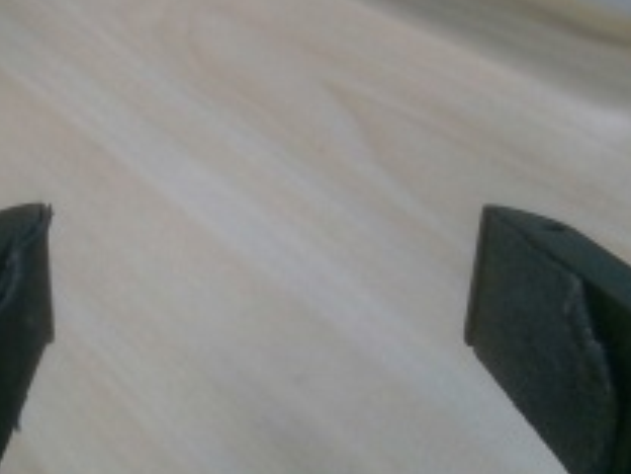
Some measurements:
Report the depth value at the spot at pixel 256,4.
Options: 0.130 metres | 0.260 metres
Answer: 0.260 metres
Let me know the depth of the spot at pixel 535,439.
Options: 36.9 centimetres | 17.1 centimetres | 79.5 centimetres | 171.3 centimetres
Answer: 17.1 centimetres
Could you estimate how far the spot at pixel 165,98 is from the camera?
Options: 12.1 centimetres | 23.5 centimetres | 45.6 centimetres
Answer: 23.5 centimetres
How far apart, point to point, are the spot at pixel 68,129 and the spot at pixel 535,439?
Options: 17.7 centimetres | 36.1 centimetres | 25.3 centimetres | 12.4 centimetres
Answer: 17.7 centimetres
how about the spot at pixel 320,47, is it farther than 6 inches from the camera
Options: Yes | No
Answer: Yes
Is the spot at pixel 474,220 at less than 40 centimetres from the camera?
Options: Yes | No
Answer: Yes
